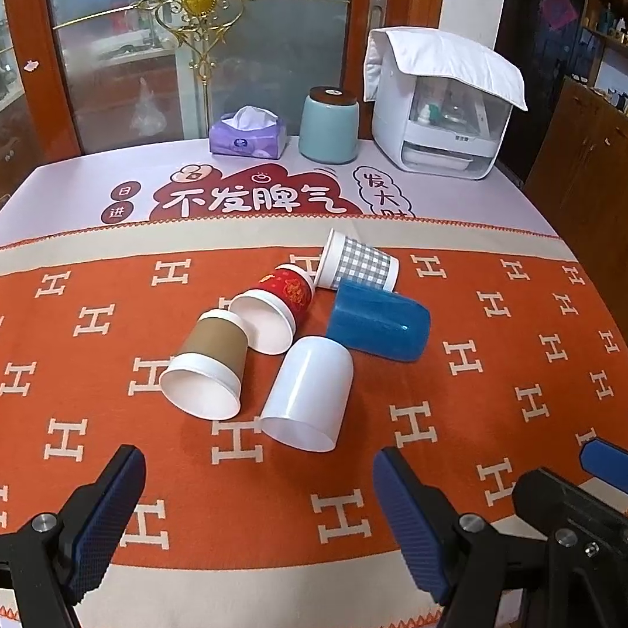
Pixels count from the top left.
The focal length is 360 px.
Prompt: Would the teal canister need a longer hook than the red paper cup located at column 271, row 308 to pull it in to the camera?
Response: yes

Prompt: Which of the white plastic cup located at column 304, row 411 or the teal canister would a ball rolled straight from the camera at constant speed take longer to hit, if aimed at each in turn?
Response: the teal canister

